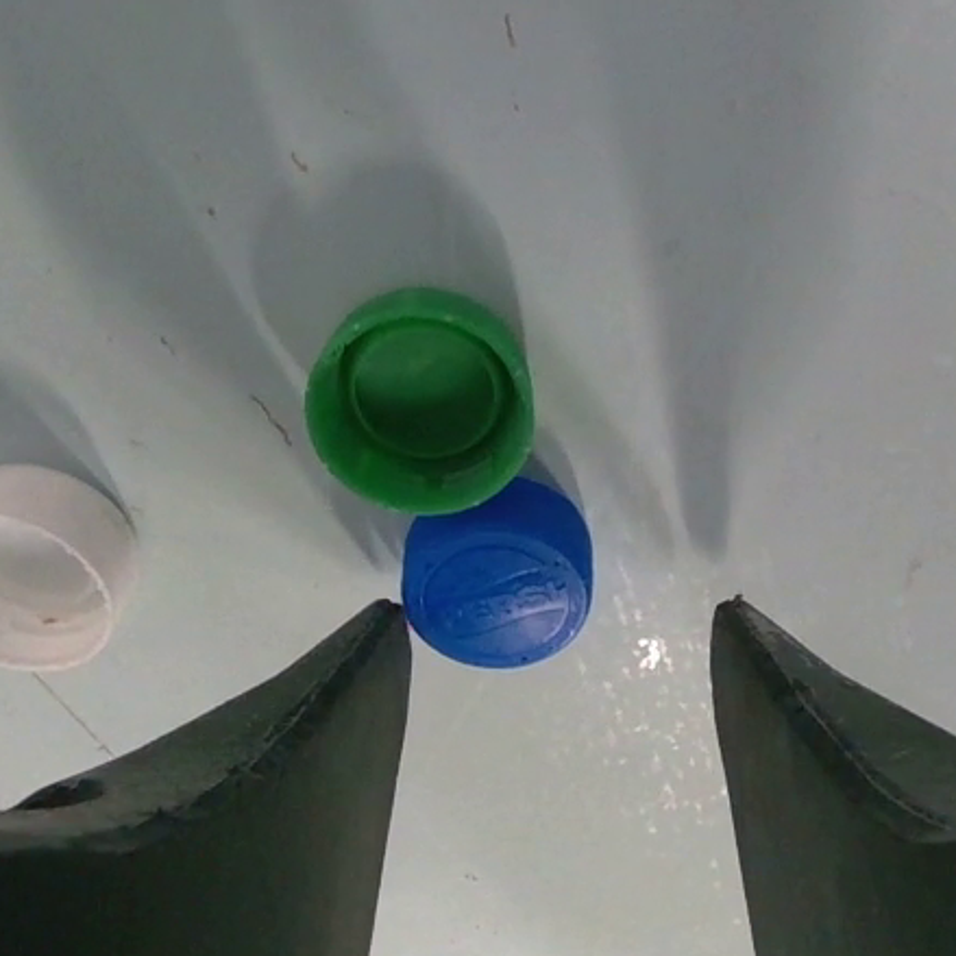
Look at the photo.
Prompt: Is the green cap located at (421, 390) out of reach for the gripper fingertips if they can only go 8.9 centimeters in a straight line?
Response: no

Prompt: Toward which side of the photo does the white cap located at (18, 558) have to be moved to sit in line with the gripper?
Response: right

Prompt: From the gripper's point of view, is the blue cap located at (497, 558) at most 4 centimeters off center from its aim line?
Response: yes

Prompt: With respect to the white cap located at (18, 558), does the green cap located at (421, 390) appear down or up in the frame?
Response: up

